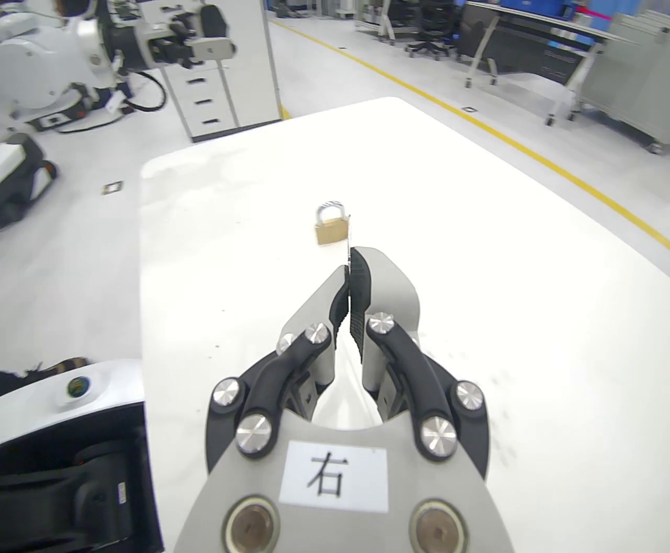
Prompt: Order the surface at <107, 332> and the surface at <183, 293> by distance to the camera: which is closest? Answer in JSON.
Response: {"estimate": "surface at <183, 293>"}

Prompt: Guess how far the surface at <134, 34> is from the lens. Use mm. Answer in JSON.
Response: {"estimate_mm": 258}

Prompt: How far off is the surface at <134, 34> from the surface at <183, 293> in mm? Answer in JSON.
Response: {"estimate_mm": 314}

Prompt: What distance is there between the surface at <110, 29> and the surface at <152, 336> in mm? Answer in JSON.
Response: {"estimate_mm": 363}

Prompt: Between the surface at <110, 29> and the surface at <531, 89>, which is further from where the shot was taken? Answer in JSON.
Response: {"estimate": "surface at <531, 89>"}

